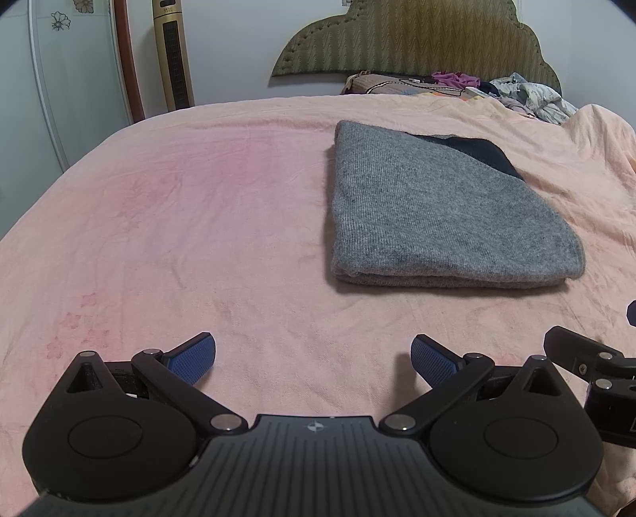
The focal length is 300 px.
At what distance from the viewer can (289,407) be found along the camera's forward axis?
13.7 centimetres

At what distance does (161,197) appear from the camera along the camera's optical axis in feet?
0.986

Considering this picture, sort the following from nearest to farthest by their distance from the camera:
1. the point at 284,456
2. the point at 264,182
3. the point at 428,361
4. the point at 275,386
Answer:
the point at 284,456 → the point at 428,361 → the point at 275,386 → the point at 264,182

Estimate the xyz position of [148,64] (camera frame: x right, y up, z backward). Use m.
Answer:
(-0.913, 1.101, -1.131)

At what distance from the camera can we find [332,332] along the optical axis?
0.557 feet

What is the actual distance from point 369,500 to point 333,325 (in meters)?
0.136

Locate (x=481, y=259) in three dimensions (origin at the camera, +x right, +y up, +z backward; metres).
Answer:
(0.113, 0.004, -0.177)

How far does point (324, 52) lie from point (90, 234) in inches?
58.32

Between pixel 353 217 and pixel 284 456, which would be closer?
pixel 284 456

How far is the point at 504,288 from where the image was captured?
184 mm

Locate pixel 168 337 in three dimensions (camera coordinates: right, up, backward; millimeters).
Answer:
(-94, -46, -168)

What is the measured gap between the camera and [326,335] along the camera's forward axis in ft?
0.553

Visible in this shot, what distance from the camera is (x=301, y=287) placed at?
0.196 m

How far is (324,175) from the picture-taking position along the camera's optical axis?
0.311 meters

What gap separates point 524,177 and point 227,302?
0.380 m

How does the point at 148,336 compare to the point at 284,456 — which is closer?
the point at 284,456

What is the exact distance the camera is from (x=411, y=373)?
14.6 cm

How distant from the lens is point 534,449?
0.130 feet

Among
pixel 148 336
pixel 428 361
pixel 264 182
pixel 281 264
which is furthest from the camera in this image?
pixel 264 182

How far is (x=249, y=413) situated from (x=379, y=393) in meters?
0.068

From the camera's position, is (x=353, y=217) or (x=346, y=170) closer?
(x=353, y=217)

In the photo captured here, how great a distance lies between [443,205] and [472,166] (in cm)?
8.6

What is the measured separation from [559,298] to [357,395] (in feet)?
0.591
